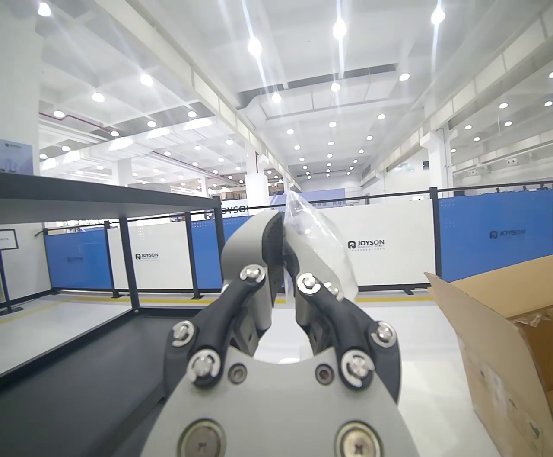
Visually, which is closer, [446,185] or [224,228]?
[224,228]

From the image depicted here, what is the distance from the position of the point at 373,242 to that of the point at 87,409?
7.851 feet

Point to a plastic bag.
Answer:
[321,247]

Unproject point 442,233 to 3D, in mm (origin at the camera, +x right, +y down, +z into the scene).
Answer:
(1707, 59, 2146)

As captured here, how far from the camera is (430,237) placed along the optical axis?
2.171m

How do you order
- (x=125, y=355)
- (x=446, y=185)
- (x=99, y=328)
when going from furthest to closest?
(x=446, y=185) → (x=99, y=328) → (x=125, y=355)

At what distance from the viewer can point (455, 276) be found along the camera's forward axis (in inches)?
84.51

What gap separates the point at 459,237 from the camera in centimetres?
211.3

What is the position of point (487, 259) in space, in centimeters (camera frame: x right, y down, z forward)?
(218.2, 33.5, 206.3)

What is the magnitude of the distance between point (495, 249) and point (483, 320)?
8.993ft

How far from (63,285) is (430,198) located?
511.1 centimetres

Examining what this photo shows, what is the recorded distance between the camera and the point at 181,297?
266.9 cm

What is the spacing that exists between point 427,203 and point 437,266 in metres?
0.686

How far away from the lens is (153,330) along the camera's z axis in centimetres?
55.9

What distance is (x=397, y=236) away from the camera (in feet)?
7.324

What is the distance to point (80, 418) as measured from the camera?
276 millimetres

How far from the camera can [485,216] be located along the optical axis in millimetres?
2043

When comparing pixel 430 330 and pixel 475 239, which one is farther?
pixel 475 239
